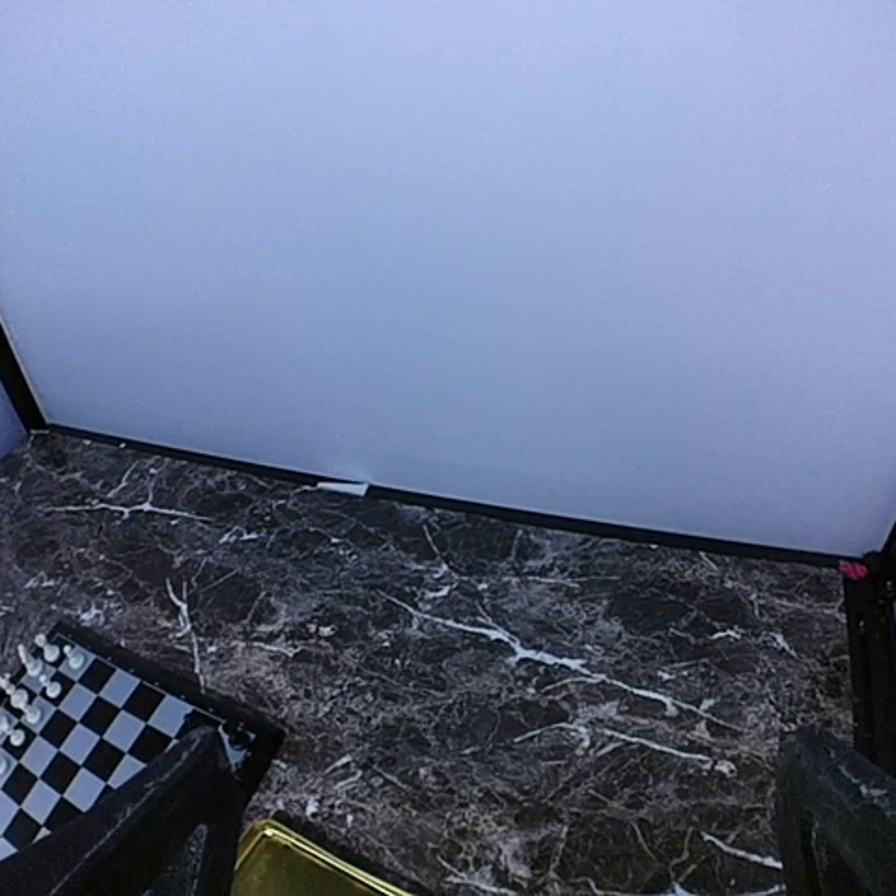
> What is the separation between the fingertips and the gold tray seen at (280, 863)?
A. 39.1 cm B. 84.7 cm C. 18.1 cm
A.
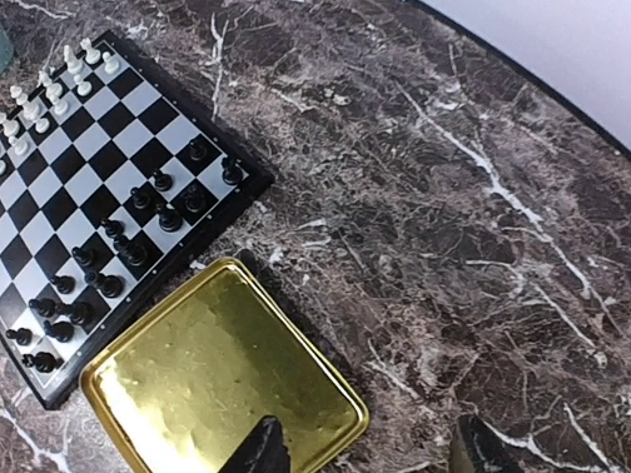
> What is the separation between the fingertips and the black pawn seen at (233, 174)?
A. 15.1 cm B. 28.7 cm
B.
